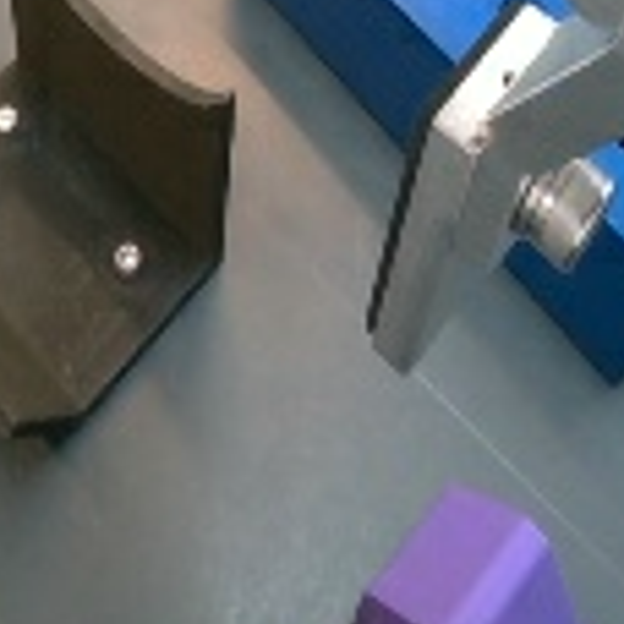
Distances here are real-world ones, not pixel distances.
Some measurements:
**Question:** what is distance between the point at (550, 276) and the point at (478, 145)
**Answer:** 24.7 centimetres

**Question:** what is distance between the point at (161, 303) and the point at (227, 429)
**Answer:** 4.4 centimetres

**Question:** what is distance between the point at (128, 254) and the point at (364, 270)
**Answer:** 9.5 centimetres

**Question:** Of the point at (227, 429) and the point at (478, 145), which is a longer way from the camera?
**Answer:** the point at (227, 429)

